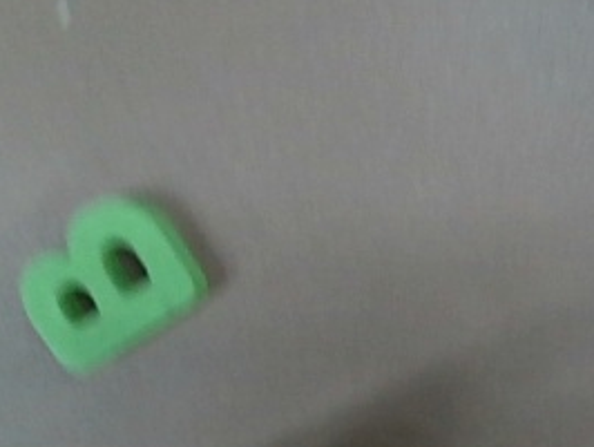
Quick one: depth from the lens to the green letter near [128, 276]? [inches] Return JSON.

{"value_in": 6}

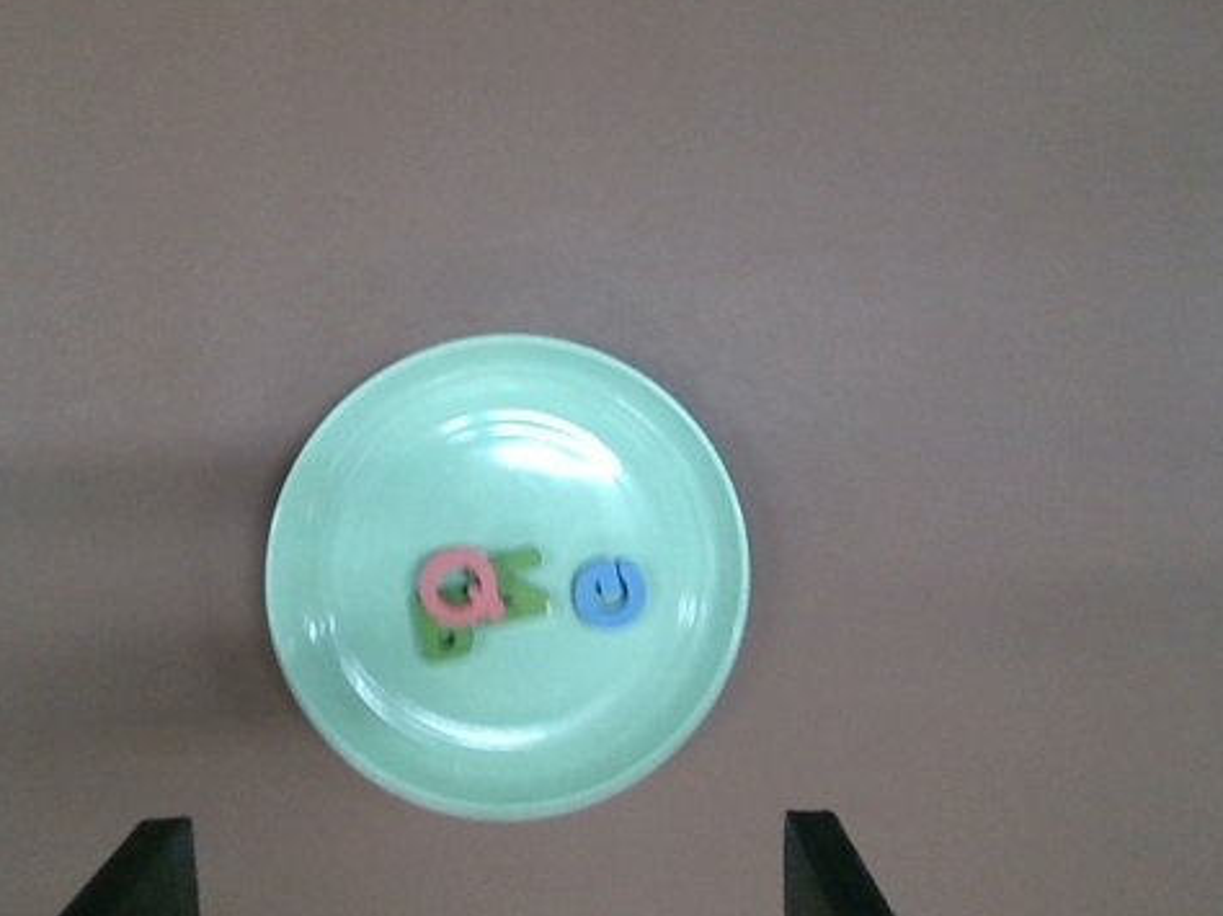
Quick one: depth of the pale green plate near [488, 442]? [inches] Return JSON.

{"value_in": 17}

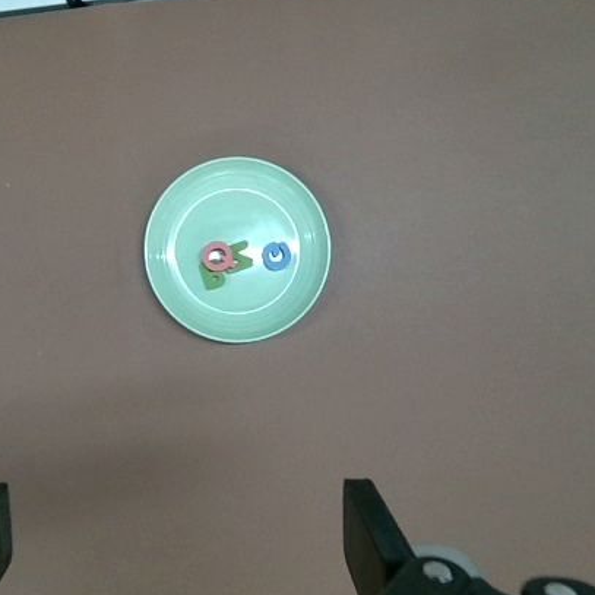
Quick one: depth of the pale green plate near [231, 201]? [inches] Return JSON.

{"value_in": 24}

